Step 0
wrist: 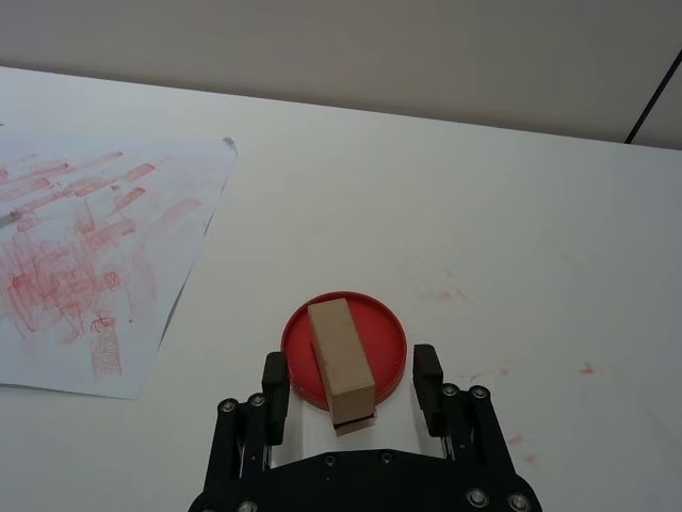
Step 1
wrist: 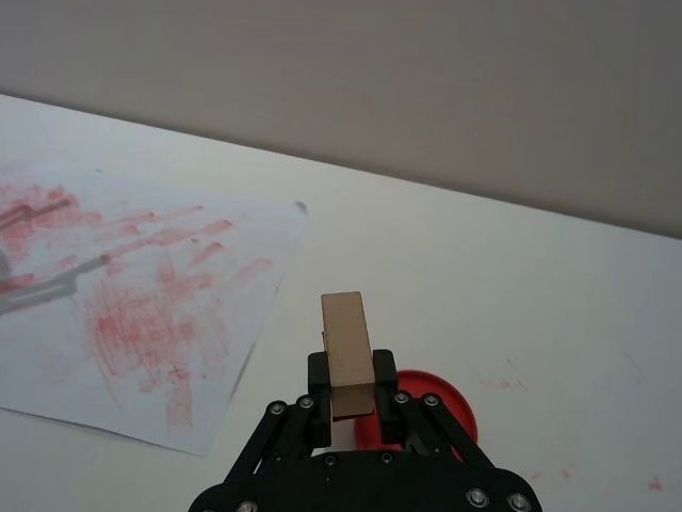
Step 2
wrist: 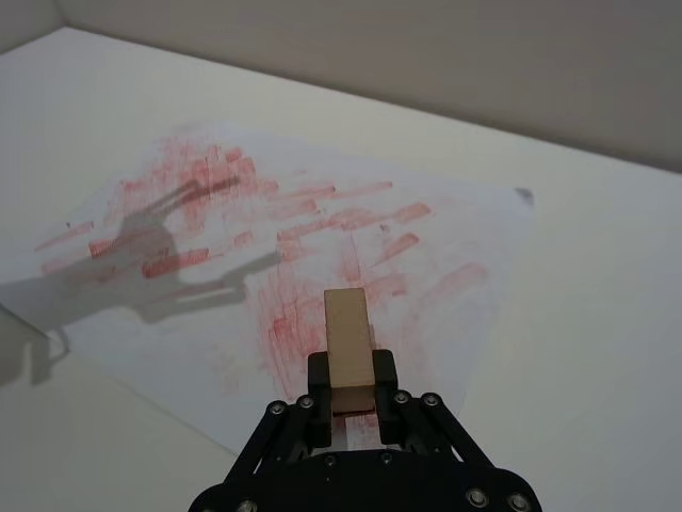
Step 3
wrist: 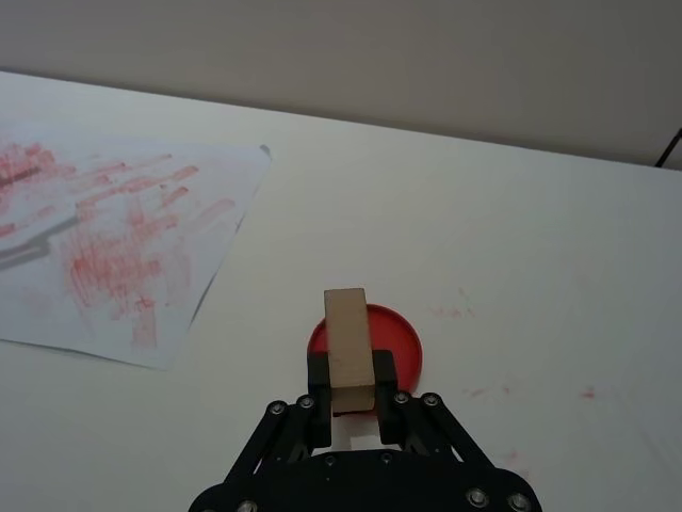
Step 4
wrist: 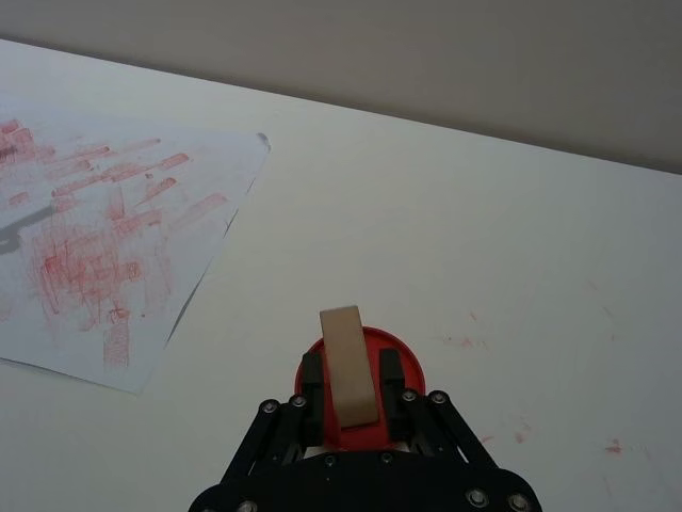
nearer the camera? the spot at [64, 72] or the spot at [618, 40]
spot at [618, 40]
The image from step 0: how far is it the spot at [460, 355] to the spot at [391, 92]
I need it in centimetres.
22.9
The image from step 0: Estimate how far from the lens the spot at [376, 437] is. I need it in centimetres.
18.7
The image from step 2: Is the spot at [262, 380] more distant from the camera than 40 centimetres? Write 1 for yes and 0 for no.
0
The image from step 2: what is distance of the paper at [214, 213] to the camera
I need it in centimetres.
27.8
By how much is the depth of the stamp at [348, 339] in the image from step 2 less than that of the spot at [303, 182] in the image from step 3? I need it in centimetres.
16.5
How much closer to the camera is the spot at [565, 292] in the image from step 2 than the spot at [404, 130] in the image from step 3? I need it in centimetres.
15.8
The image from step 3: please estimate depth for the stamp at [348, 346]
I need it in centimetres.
17.0
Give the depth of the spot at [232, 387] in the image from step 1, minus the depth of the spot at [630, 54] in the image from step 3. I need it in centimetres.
-4.0
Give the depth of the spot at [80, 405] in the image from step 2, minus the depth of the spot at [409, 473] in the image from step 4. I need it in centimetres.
10.2
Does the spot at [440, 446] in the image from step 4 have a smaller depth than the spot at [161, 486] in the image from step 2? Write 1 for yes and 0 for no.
1
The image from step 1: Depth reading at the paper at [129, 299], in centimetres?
27.5
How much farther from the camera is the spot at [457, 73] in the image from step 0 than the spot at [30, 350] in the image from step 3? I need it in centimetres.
6.7
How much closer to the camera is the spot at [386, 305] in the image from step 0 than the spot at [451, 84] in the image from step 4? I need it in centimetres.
7.2
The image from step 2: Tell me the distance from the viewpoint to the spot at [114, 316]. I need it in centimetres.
23.8
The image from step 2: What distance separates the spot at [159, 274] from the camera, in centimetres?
25.3
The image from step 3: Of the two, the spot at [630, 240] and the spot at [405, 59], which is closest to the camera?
spot at [630, 240]
